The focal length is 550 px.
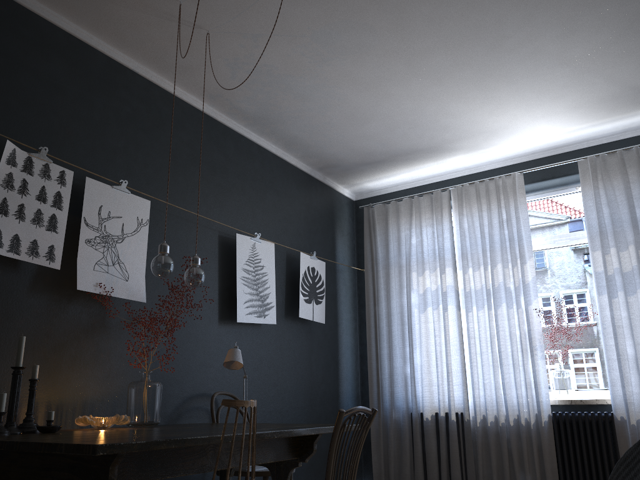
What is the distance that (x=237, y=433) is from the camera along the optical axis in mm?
2148

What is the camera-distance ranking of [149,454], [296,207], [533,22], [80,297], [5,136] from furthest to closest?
1. [296,207]
2. [533,22]
3. [80,297]
4. [5,136]
5. [149,454]

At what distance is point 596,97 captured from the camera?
413 cm

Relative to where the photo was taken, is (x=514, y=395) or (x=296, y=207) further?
(x=296, y=207)

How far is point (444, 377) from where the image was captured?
4.92 metres

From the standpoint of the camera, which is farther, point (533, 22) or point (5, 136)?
point (533, 22)

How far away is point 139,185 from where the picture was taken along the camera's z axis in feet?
11.5

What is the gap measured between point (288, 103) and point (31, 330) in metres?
2.36

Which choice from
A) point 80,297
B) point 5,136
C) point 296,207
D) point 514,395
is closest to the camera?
point 5,136

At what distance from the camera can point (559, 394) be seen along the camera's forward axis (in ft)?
14.7

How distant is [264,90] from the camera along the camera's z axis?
13.0ft

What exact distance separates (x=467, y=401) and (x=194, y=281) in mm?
2851

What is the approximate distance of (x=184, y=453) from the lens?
2207mm

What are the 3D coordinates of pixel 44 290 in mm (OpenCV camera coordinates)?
(-1432, 218, 2877)

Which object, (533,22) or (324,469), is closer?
(533,22)

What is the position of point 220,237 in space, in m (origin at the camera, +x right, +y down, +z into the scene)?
(-0.73, -0.09, 4.10)

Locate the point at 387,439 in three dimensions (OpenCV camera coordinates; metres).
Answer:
(0.62, 1.74, 5.07)

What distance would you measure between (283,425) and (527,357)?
2478mm

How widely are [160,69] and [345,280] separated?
9.03 feet

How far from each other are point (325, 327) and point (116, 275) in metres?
2.38

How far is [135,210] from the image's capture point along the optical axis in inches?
132

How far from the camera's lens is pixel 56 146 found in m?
3.07

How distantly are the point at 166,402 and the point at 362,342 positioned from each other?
255 centimetres
